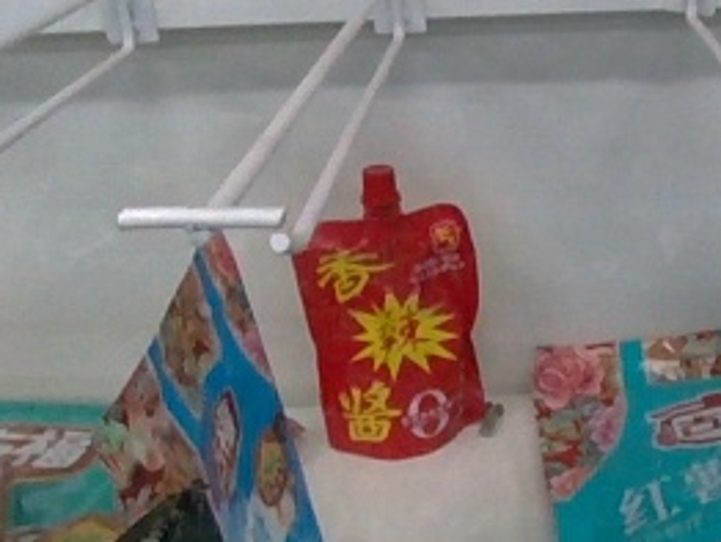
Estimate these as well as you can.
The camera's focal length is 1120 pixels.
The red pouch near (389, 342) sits 61.7cm from the camera.
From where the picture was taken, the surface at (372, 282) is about 60.3cm away.
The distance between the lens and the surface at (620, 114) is 59.6cm.
